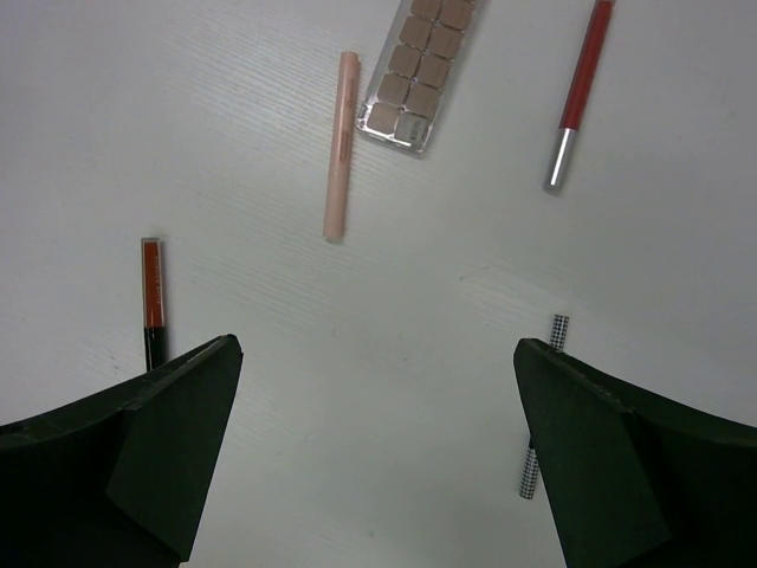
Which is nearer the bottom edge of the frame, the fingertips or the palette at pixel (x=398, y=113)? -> The fingertips are nearer the bottom of the frame than the palette at pixel (x=398, y=113).
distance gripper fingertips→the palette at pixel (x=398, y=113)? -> 21.9 centimeters from the fingertips.
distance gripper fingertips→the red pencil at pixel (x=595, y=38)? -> 28.1 centimeters from the fingertips.
